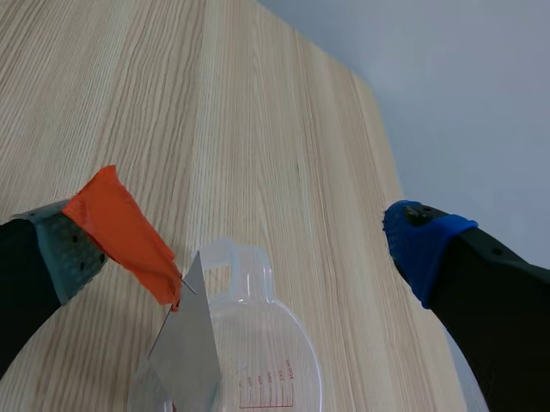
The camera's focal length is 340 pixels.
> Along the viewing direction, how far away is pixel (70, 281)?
9.4 cm
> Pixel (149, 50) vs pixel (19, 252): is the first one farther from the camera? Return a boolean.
true
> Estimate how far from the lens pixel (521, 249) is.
76.1 cm
